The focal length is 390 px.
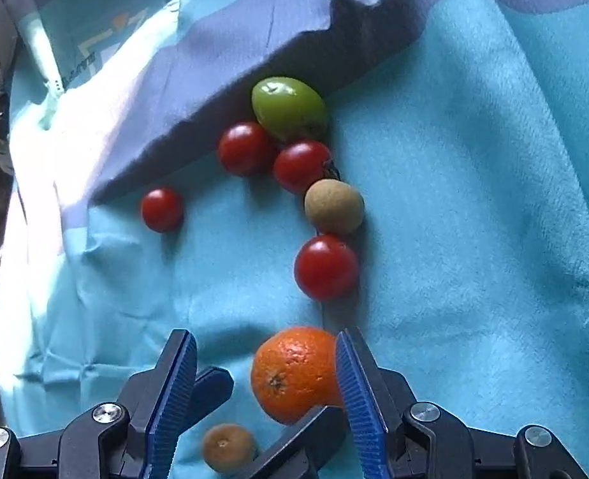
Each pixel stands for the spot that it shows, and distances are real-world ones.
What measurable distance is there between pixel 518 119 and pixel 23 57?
66.6 cm

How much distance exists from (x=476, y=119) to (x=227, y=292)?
154 millimetres

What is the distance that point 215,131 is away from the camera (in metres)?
0.233

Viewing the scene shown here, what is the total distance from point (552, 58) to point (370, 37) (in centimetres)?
9.0

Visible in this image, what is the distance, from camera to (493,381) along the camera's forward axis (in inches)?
4.87

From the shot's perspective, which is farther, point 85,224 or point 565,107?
point 85,224

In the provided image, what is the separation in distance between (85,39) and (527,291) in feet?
1.881

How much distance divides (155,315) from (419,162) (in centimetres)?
19.1

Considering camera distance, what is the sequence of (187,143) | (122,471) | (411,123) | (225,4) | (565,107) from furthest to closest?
(225,4) > (187,143) > (411,123) > (565,107) > (122,471)

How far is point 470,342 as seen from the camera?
0.136m

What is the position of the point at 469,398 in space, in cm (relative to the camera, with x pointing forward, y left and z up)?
(12.8, -6.6, -5.9)

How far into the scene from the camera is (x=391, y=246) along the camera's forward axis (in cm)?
16.7

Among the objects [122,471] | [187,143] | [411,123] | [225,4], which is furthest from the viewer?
[225,4]

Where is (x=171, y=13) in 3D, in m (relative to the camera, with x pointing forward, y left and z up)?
(0.350, 0.126, 0.238)

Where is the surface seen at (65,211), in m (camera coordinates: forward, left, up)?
(0.336, 0.222, 0.027)

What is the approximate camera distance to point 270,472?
0.098 m

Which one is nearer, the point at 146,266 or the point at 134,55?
the point at 146,266

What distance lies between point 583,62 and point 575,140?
41 millimetres

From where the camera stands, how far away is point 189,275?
0.238m

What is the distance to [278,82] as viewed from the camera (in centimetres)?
19.2

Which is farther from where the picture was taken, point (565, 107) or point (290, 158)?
point (290, 158)

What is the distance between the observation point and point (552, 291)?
107 mm

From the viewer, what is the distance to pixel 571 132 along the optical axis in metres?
0.126
